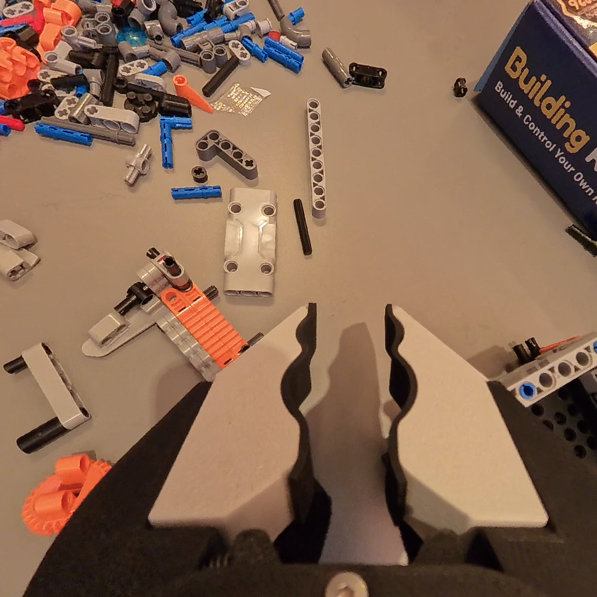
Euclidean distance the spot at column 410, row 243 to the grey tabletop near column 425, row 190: 37 millimetres
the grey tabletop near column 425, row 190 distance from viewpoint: 215 millimetres
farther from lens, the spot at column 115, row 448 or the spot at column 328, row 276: the spot at column 328, row 276
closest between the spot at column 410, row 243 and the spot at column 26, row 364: the spot at column 26, row 364
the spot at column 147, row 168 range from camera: 212 millimetres
